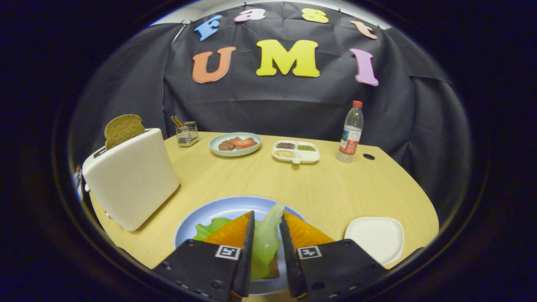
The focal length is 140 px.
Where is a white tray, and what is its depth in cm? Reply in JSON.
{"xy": [304, 156], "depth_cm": 43.1}
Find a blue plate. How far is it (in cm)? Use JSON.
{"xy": [230, 206], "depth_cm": 21.5}
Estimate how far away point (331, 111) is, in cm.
67.6
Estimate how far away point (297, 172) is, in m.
0.369
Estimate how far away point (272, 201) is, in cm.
22.0
